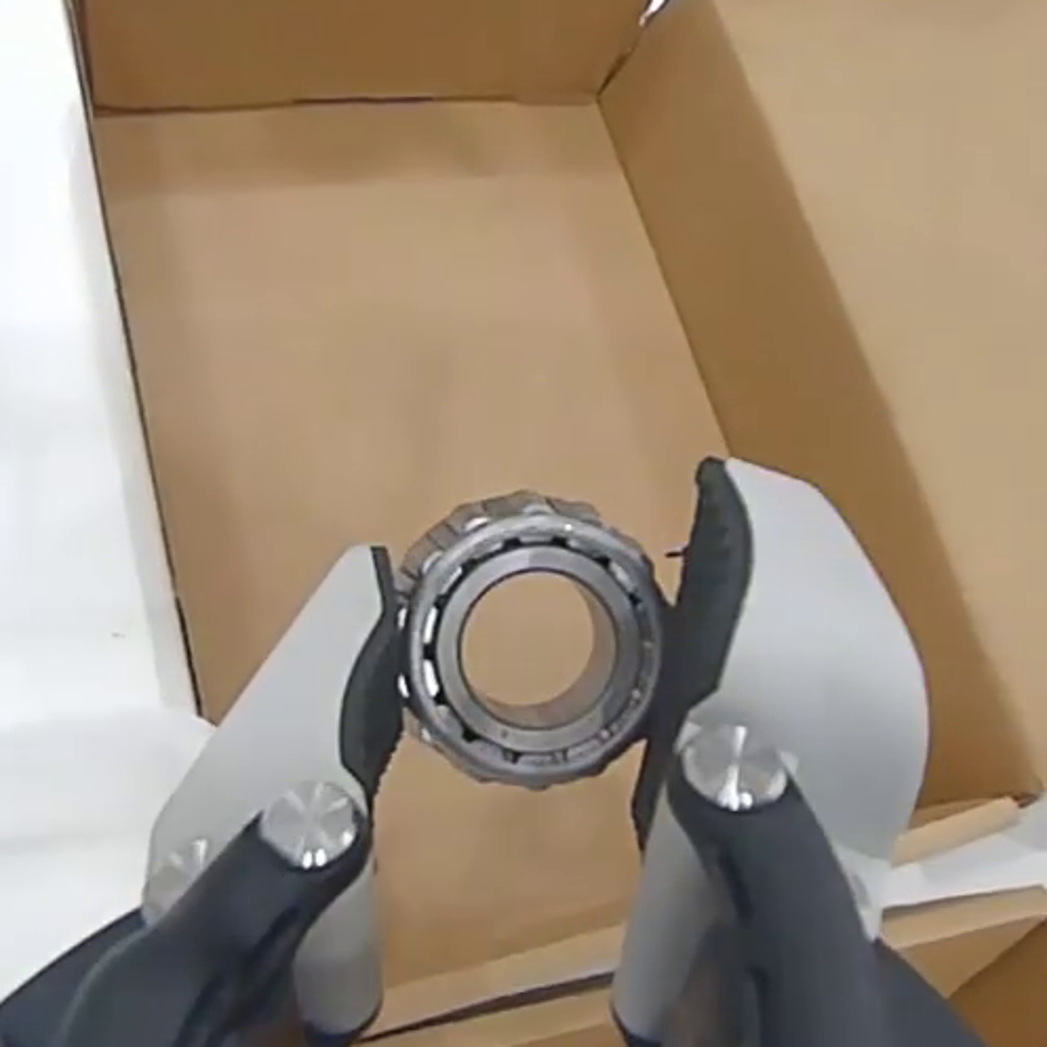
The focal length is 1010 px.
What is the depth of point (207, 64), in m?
0.345
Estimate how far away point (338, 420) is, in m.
0.332
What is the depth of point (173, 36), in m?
0.332
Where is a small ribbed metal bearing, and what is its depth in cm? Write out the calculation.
Position in the image: (496, 542)
Endpoints: (528, 493), (539, 785)
Apparent size = √((539 − 528)² + (785 − 493)²) = 292 px
Actual size ≈ 3.6 cm
Distance = focal length × actual size ÷ apparent size = 1010 × 3.6 ÷ 292 = 12.5 cm
